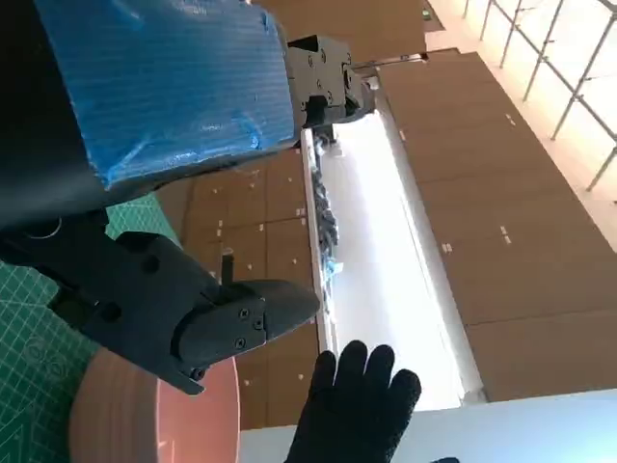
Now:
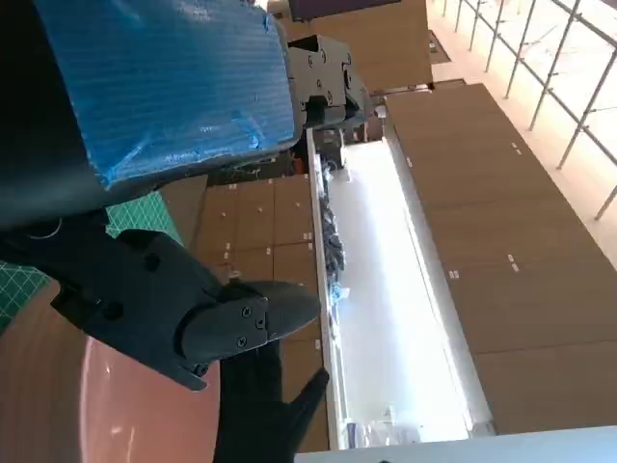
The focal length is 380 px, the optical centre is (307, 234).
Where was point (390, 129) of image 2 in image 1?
[383, 102]
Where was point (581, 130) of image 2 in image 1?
[576, 100]
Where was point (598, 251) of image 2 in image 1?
[589, 221]
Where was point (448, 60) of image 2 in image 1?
[442, 28]
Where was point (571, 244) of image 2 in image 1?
[563, 215]
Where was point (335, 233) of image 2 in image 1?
[327, 209]
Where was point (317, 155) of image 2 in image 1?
[309, 130]
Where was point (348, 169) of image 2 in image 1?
[340, 143]
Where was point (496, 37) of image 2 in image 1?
[492, 2]
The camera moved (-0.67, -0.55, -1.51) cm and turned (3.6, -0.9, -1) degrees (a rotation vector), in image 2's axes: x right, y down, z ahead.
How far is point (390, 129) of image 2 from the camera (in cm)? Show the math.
Same point in image 1: (383, 102)
Lens distortion: small
With the camera's turn undone = (383, 102) rotated by (-3.6, 0.9, 1) degrees = (390, 129)
Disparity in x = 390 - 390 = 0 px, too small to triangulate
Estimated depth ~ 315.7 cm
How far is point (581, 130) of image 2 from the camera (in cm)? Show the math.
Same point in image 1: (576, 100)
Lens distortion: small
With the camera's turn undone = (576, 100) rotated by (-3.6, 0.9, 1) degrees = (582, 130)
Disparity in x = 582 - 581 = 1 px, too small to triangulate
Estimated depth ~ 289.6 cm
